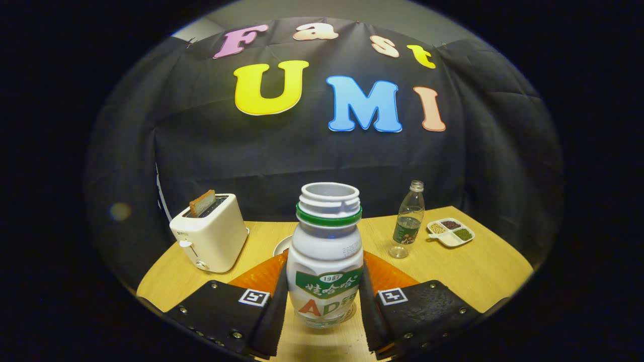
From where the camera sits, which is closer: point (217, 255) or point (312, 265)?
point (312, 265)

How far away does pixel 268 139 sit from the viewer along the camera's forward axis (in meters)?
0.571

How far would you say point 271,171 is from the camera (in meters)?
0.607

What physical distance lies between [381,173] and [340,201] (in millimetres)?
643

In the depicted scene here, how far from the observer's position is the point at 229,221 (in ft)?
1.190

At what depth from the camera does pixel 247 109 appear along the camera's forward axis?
516 millimetres

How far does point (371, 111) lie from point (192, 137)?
0.768 meters

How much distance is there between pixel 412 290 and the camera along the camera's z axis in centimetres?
6.3

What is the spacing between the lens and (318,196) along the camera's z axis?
0.090 m

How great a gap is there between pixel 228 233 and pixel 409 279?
15.88 inches

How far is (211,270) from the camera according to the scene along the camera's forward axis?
0.917ft

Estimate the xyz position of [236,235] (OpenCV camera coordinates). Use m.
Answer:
(-0.248, 0.151, 0.392)

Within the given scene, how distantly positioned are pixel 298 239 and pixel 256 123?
23.59 inches

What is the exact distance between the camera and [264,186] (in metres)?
0.618

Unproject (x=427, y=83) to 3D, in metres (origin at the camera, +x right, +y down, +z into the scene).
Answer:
(0.562, -0.663, 0.602)

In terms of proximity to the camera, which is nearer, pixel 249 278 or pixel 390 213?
pixel 249 278

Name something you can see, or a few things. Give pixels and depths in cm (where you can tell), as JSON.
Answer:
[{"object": "glossy cream toaster", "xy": [212, 236], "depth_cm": 27.1}, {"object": "round coaster", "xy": [347, 314]}, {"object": "white plastic juice bottle", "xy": [325, 261], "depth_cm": 9.1}, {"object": "pale wooden table", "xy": [467, 271]}, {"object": "clear water bottle", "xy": [406, 221]}]

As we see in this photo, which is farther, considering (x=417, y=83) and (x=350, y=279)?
(x=417, y=83)
